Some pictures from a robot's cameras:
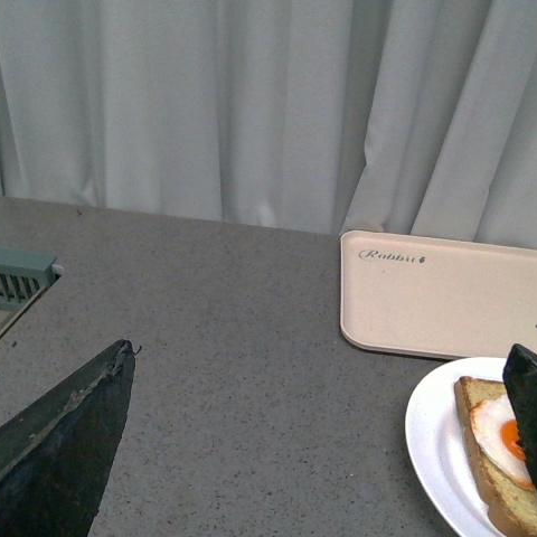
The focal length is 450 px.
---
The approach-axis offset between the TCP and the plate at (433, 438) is 18.1 centimeters.
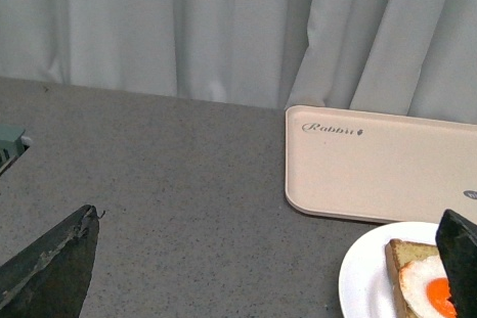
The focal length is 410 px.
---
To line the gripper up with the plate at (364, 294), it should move 12.0 centimeters to the right and 24.4 centimeters down.
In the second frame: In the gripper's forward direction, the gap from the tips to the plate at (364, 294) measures 18.1 centimeters.
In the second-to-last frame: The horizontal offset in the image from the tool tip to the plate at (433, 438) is 12.7 centimeters to the right.
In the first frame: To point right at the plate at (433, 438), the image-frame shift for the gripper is down.
